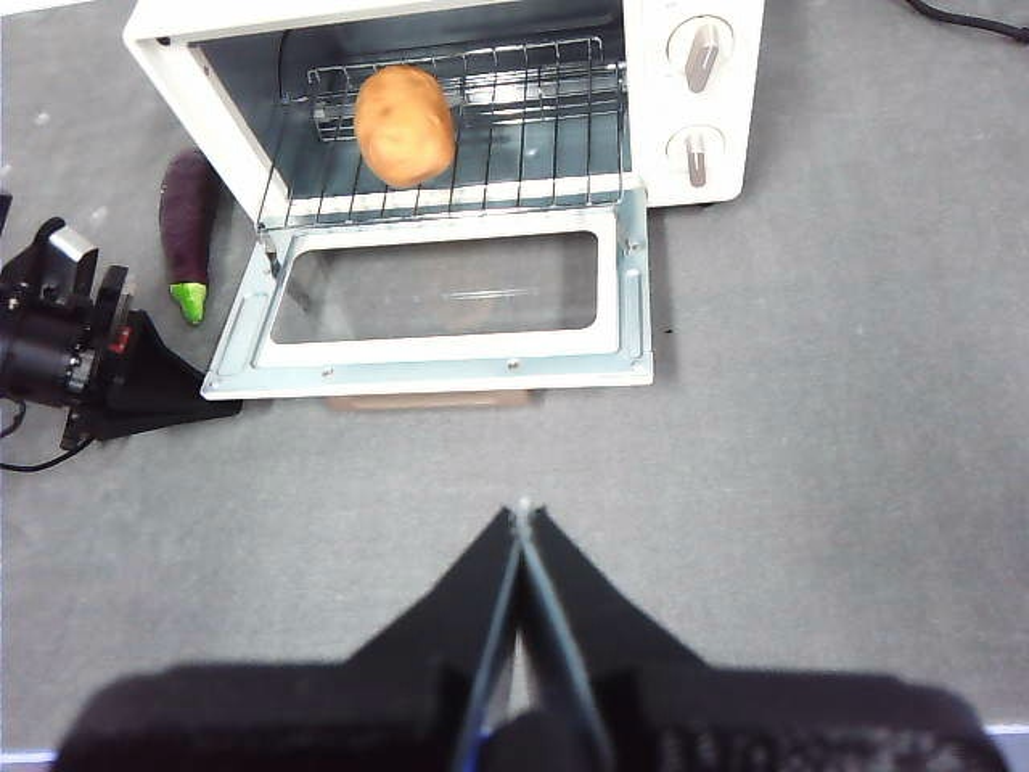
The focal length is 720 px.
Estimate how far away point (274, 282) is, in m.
0.514
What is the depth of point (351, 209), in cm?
53.6
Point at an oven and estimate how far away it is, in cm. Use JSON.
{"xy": [692, 97], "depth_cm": 43.4}
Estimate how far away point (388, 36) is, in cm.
57.9
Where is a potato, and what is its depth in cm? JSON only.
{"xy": [404, 123], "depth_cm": 45.0}
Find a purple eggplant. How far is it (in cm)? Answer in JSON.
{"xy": [187, 217], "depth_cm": 57.0}
